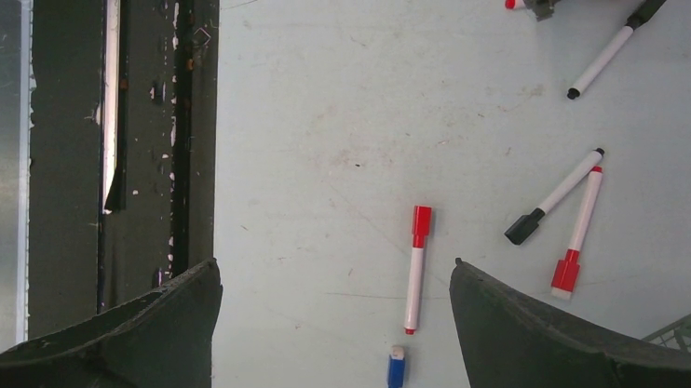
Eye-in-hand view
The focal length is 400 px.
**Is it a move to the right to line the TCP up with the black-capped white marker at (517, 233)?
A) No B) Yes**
B) Yes

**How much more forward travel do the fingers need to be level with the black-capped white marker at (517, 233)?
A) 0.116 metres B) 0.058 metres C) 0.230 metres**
A) 0.116 metres

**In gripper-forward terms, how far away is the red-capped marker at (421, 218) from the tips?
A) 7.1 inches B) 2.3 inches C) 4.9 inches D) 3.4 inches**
C) 4.9 inches

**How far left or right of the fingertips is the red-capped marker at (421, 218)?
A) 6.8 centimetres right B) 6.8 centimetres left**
A) 6.8 centimetres right

